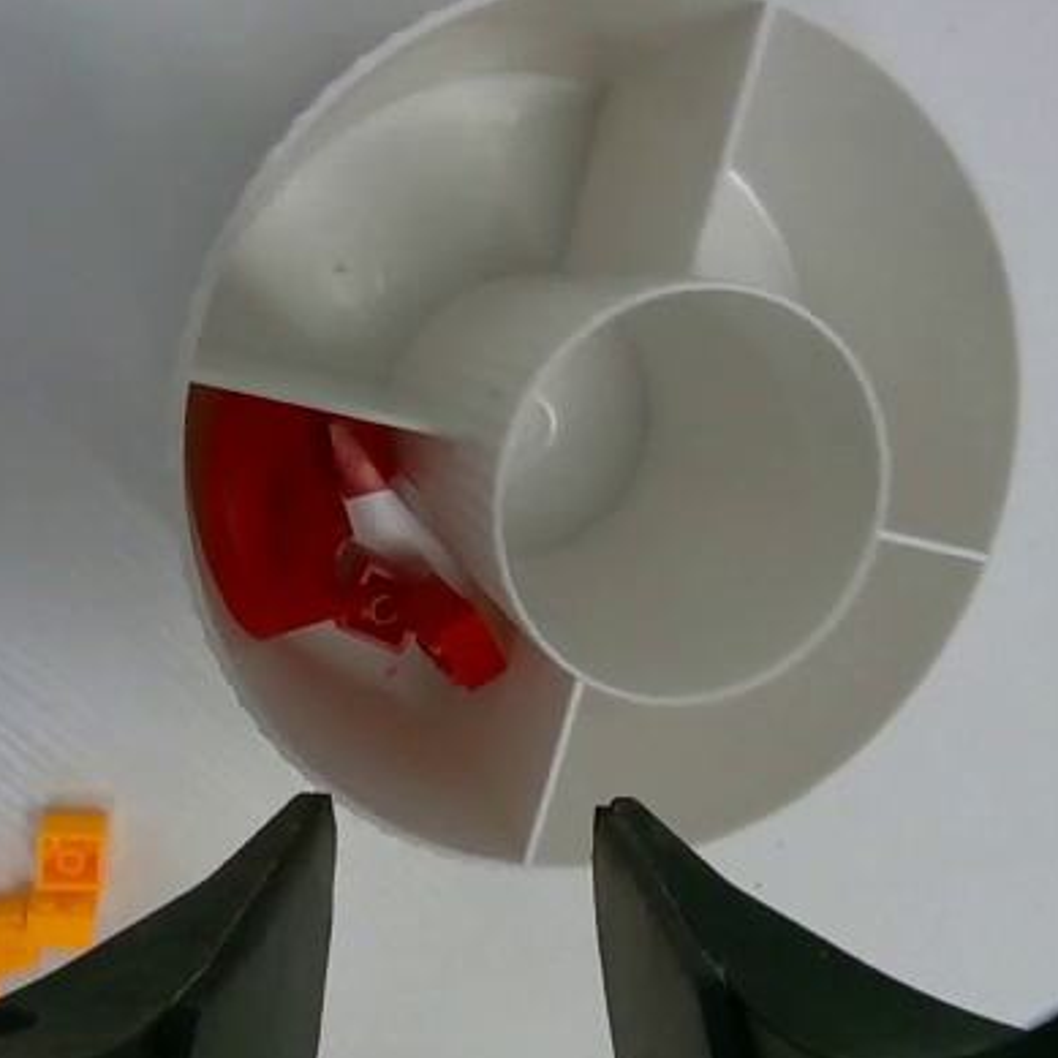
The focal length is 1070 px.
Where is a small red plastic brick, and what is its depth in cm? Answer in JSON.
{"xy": [452, 629], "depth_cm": 21.3}
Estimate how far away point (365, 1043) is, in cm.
31.4
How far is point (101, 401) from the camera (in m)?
0.239
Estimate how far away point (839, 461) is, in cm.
16.6
